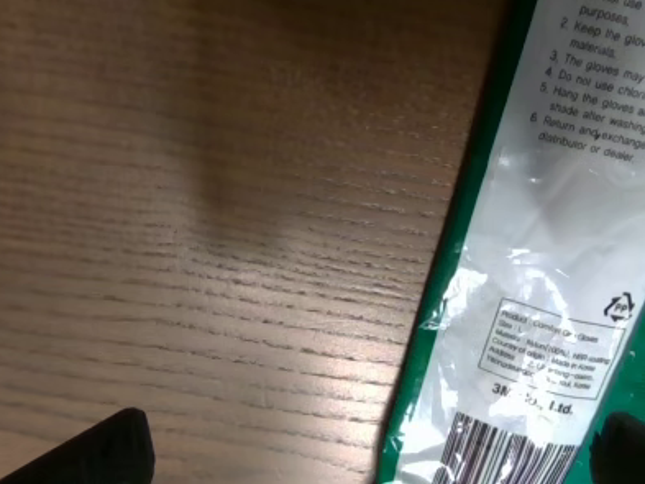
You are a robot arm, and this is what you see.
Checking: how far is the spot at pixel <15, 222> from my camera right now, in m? 0.147 metres.
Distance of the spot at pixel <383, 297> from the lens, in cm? 14.8 centimetres.
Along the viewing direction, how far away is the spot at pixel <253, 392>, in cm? 16.0 centimetres.
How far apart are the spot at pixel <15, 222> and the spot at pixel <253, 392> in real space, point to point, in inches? 3.1 inches.
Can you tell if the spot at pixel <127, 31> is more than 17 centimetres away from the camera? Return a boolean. False
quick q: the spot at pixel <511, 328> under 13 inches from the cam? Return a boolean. True
